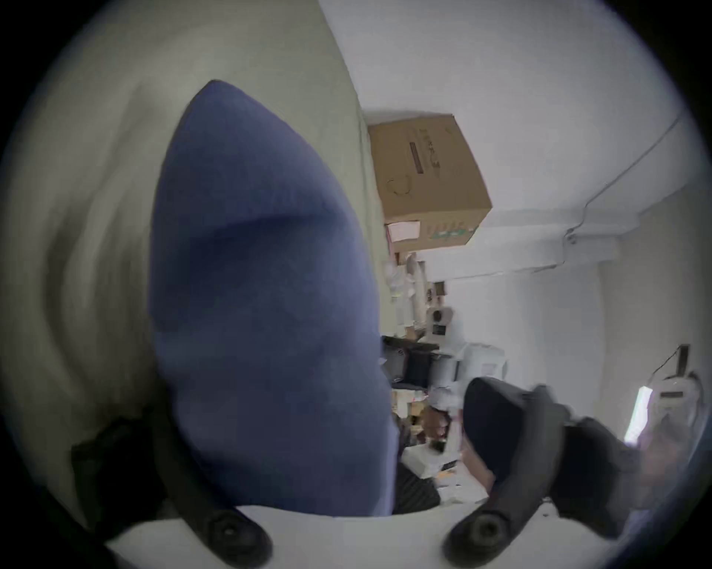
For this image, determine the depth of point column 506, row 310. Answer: 108.3 in or so.
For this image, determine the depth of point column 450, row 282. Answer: 119.6 in or so.
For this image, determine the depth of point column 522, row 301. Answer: 106.3 in or so.
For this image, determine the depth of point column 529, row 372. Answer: 98.3 in or so.
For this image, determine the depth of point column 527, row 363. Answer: 99.5 in or so.
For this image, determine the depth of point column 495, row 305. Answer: 110.6 in or so.
